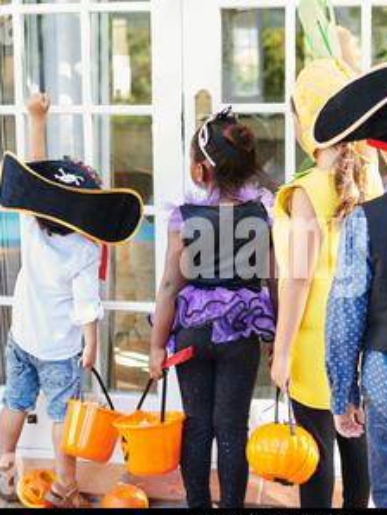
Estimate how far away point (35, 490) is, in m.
3.213
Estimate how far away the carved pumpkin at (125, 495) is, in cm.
317.0
